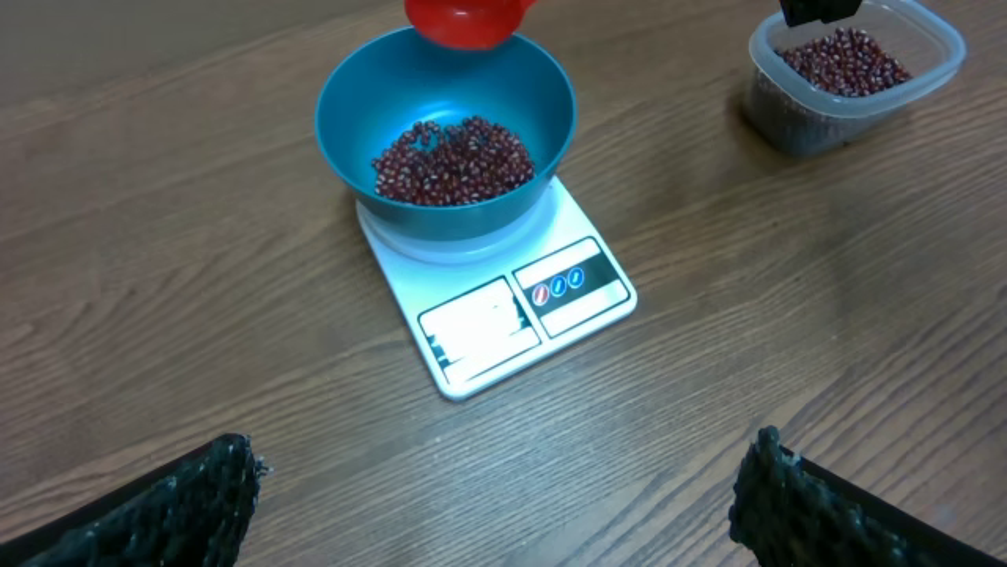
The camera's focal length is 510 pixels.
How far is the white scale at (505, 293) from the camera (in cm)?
37.4
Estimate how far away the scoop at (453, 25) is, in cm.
29.4
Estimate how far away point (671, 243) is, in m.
0.401
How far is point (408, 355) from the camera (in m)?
0.356
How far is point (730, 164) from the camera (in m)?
0.441
